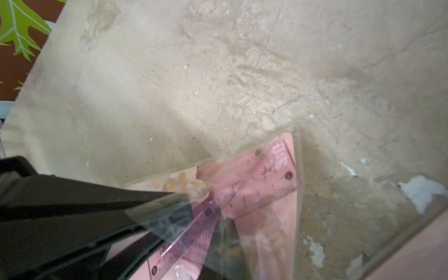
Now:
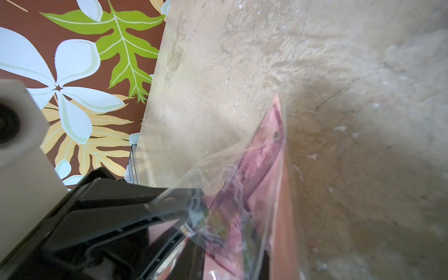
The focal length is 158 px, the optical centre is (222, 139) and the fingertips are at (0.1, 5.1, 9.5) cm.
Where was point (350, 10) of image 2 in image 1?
[301, 44]
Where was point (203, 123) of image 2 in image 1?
[148, 105]
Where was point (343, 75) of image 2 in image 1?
[293, 90]
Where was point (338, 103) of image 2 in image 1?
[288, 110]
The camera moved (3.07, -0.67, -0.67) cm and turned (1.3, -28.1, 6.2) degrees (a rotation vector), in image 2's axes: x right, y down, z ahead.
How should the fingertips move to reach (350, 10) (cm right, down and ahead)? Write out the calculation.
In image 1: (301, 44)
Lens distortion: small
Corrected for the turn = (301, 44) rotated by (-1.3, 28.1, -6.2) degrees = (421, -14)
Shift in x = 421 − 350 = 71 px
Pixels from centre = 421 − 222 = 199 px
Depth = (focal length × move right − pixels from centre × move ahead) / shift = (158 × 3.07 − 199 × (-0.67)) / 71 = (485.06 − (-133.33)) / 71 = 618.39 / 71 = 8.7 cm
Right of the camera ≈ 7.1 cm
Down from the camera ≈ -6.7 cm
From the fingertips = (right, down, depth) − fingertips = (7.1, -6.7, 8.7) − (0.1, 5.1, 9.5) = (7.0, -11.8, -0.8) cm
Between the fingers? no
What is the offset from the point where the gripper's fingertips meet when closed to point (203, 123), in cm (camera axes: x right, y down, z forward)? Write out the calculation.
In image 1: (148, 105)
Lens distortion: small
Corrected for the turn = (148, 105) rotated by (-1.3, 28.1, -6.2) degrees = (228, 115)
Shift in x = 228 − 203 = 25 px
Pixels from centre = 228 − 222 = 6 px
Depth = (focal length × move right − pixels from centre × move ahead) / shift = (158 × 3.07 − 6 × (-0.67)) / 25 = (485.06 − (-4.02)) / 25 = 489.08 / 25 = 19.6 cm
Right of the camera = (x − centre x) × depth / focal length = (203 − 222) × 19.6 / 158 = -2.4 cm
Down from the camera = (y − centre y) × depth / focal length = (123 − 139) × 19.6 / 158 = -2.0 cm
From the fingertips = (right, down, depth) − fingertips = (-2.4, -2.0, 19.6) − (0.1, 5.1, 9.5) = (-2.5, -7.1, 10.1) cm
Between the fingers? no
